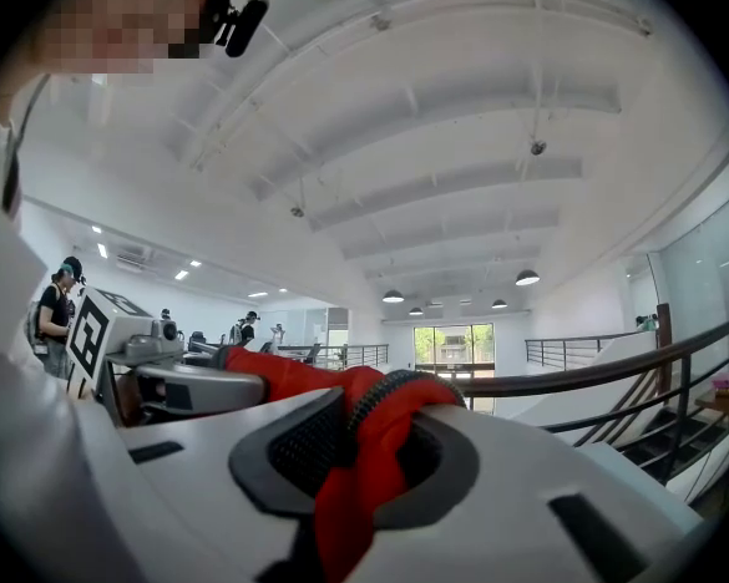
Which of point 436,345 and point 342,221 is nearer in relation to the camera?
point 342,221

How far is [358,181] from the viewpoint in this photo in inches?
120.56

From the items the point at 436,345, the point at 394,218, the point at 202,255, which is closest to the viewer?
the point at 202,255

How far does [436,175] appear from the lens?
9.301ft

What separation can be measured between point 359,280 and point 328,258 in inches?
64.84

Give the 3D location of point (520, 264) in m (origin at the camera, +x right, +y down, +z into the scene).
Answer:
(4.695, -0.832, 4.745)

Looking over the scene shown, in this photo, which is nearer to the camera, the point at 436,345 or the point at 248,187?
the point at 248,187

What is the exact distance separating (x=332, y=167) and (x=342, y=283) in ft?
10.71

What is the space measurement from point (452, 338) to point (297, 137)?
7525 millimetres

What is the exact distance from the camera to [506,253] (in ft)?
15.09

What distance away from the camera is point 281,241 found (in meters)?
3.61

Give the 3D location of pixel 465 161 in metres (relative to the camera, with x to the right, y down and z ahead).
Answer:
(1.620, -2.085, 2.474)

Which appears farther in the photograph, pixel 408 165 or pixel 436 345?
pixel 436 345

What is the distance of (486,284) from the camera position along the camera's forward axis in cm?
597.8

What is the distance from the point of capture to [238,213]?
8.993ft

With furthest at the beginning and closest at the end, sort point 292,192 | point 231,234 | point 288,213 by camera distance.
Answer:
point 288,213, point 292,192, point 231,234

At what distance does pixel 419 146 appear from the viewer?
232.1 cm

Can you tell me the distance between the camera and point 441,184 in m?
3.01

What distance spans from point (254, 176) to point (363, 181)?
6.081 ft

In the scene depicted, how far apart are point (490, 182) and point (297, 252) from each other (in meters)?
4.04

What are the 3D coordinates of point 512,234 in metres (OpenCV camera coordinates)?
(3.648, -1.411, 3.871)

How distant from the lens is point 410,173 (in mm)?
2861

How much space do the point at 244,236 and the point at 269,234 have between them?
54.3cm
